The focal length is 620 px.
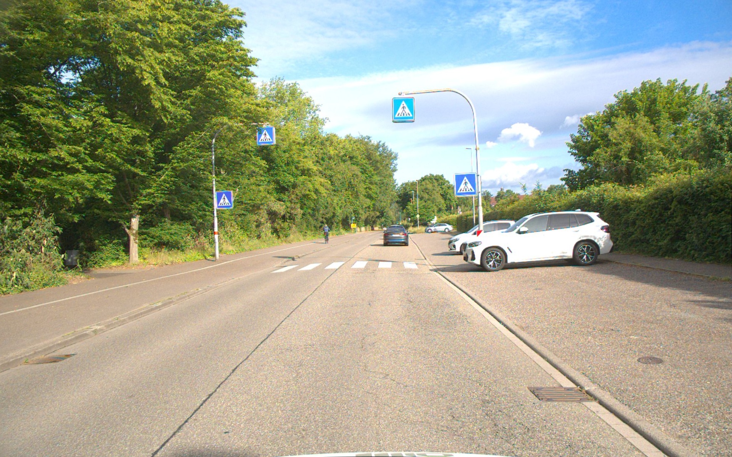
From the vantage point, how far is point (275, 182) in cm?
5472

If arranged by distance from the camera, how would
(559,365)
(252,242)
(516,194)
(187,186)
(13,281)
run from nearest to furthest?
(559,365), (13,281), (187,186), (252,242), (516,194)

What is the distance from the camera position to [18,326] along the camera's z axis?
36.2 feet

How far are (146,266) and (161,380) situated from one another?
20615 millimetres

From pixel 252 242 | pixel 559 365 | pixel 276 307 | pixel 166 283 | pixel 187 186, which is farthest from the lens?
pixel 252 242

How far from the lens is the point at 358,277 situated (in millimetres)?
19291

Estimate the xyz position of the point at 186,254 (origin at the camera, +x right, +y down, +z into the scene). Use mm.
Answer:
(-9044, 1401, 29954)

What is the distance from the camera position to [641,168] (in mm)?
26957

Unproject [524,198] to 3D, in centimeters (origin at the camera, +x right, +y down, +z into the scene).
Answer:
(1050, -175, 4238)

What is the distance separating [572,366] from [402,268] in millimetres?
16925

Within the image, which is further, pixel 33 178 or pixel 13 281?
pixel 33 178

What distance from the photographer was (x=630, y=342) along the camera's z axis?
311 inches

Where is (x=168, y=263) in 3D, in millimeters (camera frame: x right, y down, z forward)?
(-8773, 1592, 26560)

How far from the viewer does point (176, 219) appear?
34464mm

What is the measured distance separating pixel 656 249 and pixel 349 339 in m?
14.5

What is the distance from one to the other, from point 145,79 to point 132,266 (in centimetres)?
941

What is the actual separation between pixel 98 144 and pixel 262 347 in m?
16.3

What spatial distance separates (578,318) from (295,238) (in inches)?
2043

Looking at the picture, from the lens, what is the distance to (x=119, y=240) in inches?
1055

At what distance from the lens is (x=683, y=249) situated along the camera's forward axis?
18144 millimetres

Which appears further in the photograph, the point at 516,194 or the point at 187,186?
the point at 516,194

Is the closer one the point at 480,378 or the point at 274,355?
the point at 480,378

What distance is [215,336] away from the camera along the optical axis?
946 cm
